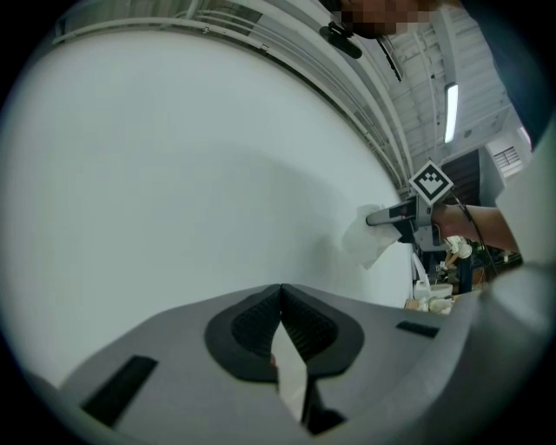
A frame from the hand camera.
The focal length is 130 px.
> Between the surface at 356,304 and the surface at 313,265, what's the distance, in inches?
Roughly 7.7 inches.
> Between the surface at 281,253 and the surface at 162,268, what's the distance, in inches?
Roughly 6.9 inches.
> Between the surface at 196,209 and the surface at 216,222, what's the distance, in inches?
Roughly 1.3 inches.
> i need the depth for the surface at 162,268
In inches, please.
Close to 4.8 inches.
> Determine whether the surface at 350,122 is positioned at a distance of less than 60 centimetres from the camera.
No
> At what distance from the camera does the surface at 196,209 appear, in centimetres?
16.3 centimetres or so.
